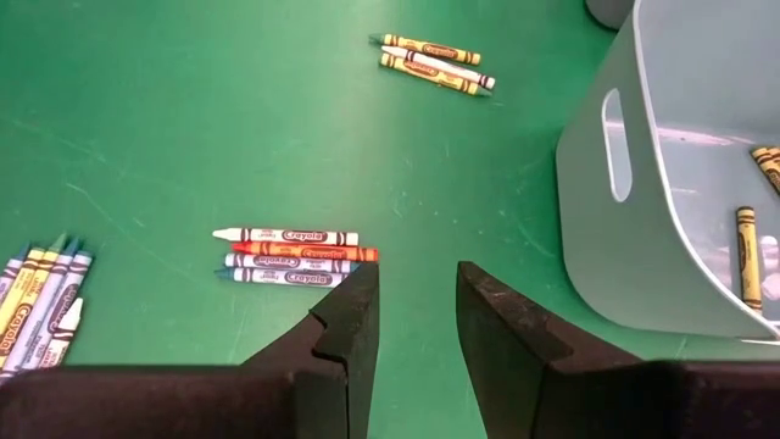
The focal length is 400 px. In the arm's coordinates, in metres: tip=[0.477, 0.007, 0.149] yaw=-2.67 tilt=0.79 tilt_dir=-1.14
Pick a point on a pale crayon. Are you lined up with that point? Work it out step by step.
Pale crayon: pixel (239, 235)
Going straight down, the gripper lands at: (394, 346)
Error right in the image ≈ -0.100 m
Error up in the image ≈ 0.064 m
Image right, in the arm's axes = (cos(yaw), sin(yaw)) = (cos(-2.67), sin(-2.67)) = (-0.891, -0.454)
Image up, in the arm's axes = (-sin(yaw), cos(yaw)) = (0.454, -0.891)
Move = error right × image right + error up × image up = -0.100 × (-0.891, -0.454) + 0.064 × (0.454, -0.891) = (0.118, -0.012) m
New position = tip + move = (0.477, 0.007) + (0.118, -0.012) = (0.595, -0.005) m
Distance to move = √(0.118² + (-0.012)²) = 0.119 m
Lined up (within 0.02 m)? 0.119 ≥ 0.02, so no
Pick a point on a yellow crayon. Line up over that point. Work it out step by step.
Yellow crayon: pixel (391, 61)
Going straight down, the gripper lands at: (394, 346)
Error right in the image ≈ -0.003 m
Error up in the image ≈ 0.212 m
Image right, in the arm's axes = (cos(yaw), sin(yaw)) = (cos(-2.67), sin(-2.67)) = (-0.891, -0.454)
Image up, in the arm's axes = (-sin(yaw), cos(yaw)) = (0.454, -0.891)
Move = error right × image right + error up × image up = -0.003 × (-0.891, -0.454) + 0.212 × (0.454, -0.891) = (0.099, -0.188) m
New position = tip + move = (0.477, 0.007) + (0.099, -0.188) = (0.576, -0.181) m
Distance to move = √(0.099² + (-0.188)²) = 0.212 m
Lined up already (within 0.02 m)? 0.212 ≥ 0.02, so no
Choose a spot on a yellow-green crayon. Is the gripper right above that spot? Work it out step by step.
Yellow-green crayon: pixel (746, 215)
Going straight down, the gripper lands at: (394, 346)
Error right in the image ≈ 0.249 m
Error up in the image ≈ 0.091 m
Image right, in the arm's axes = (cos(yaw), sin(yaw)) = (cos(-2.67), sin(-2.67)) = (-0.891, -0.454)
Image up, in the arm's axes = (-sin(yaw), cos(yaw)) = (0.454, -0.891)
Move = error right × image right + error up × image up = 0.249 × (-0.891, -0.454) + 0.091 × (0.454, -0.891) = (-0.181, -0.194) m
New position = tip + move = (0.477, 0.007) + (-0.181, -0.194) = (0.296, -0.187) m
Distance to move = √((-0.181)² + (-0.194)²) = 0.265 m
Lined up (within 0.02 m)? 0.265 ≥ 0.02, so no
